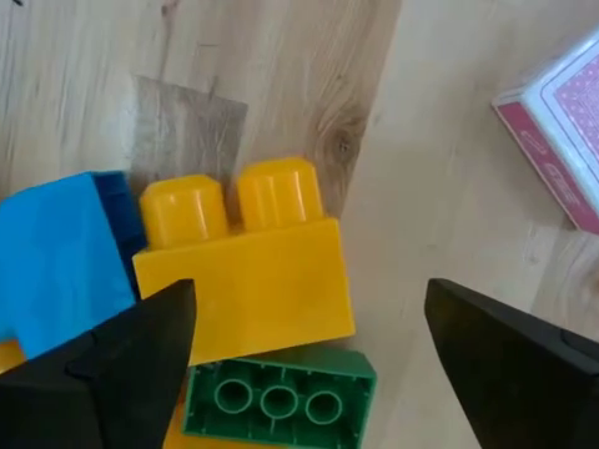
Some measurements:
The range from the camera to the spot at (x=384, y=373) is 16.7 cm.
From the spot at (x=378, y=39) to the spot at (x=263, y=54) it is 4.2 cm.
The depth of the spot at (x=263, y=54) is 14.3 cm.
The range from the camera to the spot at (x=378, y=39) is 14.6 cm.
